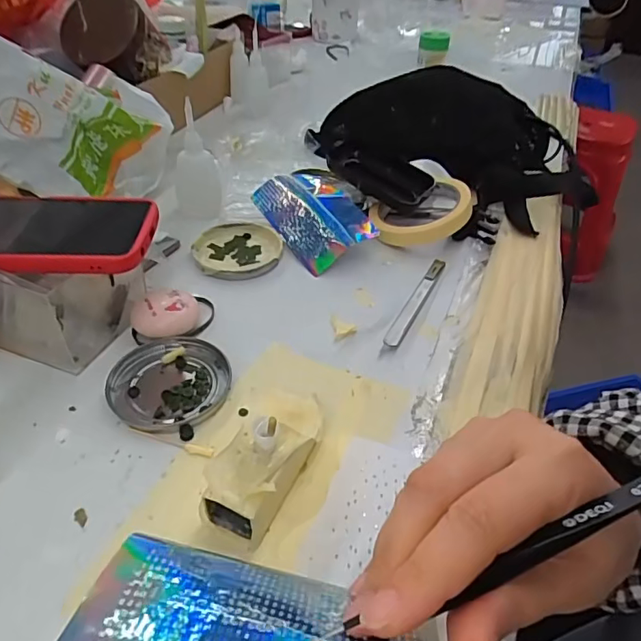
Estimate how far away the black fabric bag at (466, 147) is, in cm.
58.9
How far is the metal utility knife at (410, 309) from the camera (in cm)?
42.9
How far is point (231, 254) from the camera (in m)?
0.468
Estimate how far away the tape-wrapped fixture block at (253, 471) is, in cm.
28.4
